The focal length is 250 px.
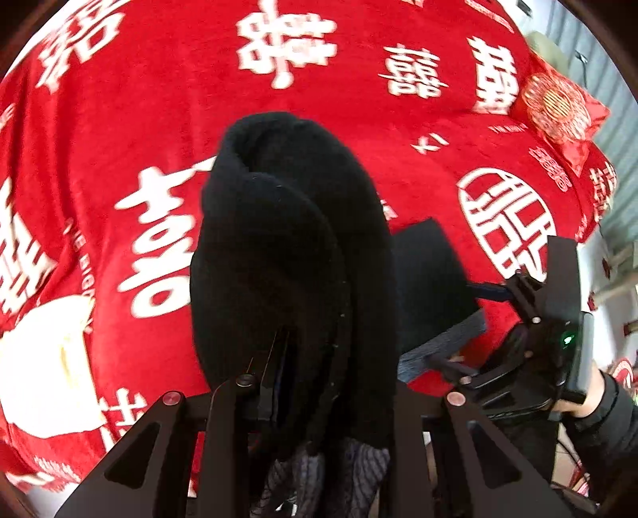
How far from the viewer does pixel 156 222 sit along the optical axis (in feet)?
1.284

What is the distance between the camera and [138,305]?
310 mm

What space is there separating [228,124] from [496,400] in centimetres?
51.2

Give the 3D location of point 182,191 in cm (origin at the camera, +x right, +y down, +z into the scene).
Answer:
(-24.3, -14.7, 39.0)

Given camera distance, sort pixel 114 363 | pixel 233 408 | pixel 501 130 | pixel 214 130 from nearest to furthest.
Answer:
pixel 233 408 < pixel 114 363 < pixel 214 130 < pixel 501 130

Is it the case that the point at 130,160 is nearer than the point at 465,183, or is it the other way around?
the point at 130,160

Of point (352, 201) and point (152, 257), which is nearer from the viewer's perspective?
point (352, 201)

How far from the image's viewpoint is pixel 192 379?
25.9cm

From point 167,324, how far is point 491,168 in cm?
69.1

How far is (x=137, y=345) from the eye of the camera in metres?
0.280

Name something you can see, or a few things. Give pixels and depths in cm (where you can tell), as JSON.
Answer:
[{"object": "red cushion", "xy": [558, 108]}, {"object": "red blanket", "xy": [399, 159], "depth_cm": 43.1}, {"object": "cream garment", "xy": [44, 359]}]

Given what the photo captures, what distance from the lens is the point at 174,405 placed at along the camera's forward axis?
0.201 ft

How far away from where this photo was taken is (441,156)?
45.9 cm

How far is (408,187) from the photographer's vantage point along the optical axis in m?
0.383

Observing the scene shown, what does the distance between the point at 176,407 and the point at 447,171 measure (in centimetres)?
56.3

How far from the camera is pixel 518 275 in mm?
192

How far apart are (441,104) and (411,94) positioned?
4.15 inches

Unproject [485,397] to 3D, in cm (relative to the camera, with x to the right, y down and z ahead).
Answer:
(13.2, 9.7, 13.5)
